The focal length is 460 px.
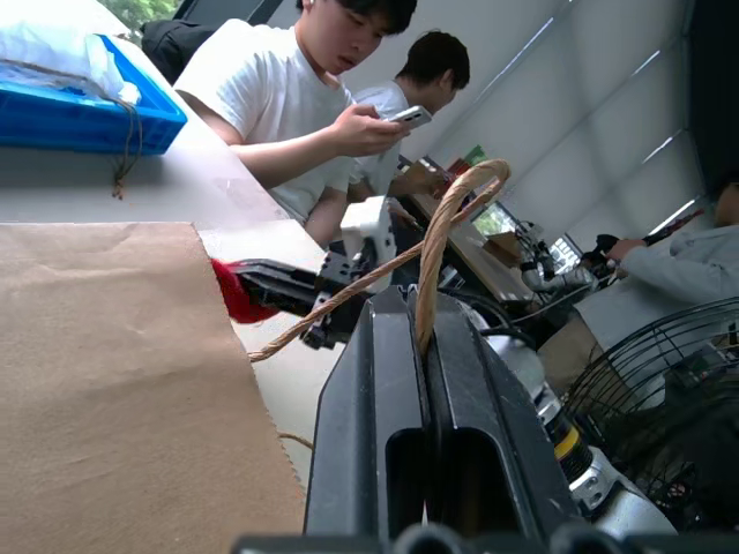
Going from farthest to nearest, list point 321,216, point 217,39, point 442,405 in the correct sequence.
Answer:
point 321,216
point 217,39
point 442,405

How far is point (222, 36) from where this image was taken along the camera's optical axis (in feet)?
2.716

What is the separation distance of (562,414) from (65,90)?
480mm

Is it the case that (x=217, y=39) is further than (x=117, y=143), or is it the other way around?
(x=217, y=39)

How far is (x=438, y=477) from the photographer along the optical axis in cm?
6.3

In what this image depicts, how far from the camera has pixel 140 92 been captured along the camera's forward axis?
490 mm

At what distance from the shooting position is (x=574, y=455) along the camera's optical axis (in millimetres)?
333

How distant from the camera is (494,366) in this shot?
7.1 cm

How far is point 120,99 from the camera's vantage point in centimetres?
42.5

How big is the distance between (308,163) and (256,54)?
228mm

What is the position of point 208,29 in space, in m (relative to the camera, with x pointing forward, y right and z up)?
(0.861, -0.307, 0.475)

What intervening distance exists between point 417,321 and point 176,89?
0.844m

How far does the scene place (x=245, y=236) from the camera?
0.533 m

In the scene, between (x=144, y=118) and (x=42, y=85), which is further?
(x=144, y=118)

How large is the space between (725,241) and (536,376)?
121.9 cm

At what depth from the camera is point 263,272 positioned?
31.6 cm

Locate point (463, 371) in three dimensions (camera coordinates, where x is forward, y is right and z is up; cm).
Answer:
(6.9, 1.4, -1.4)

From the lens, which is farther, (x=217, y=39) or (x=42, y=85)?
(x=217, y=39)

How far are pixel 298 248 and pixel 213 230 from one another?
0.507ft

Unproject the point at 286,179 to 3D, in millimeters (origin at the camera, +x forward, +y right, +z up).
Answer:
(837, -151, 181)

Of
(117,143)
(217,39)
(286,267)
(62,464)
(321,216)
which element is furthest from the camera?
(321,216)

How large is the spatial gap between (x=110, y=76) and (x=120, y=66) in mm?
112

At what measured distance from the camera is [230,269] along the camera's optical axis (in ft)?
1.026
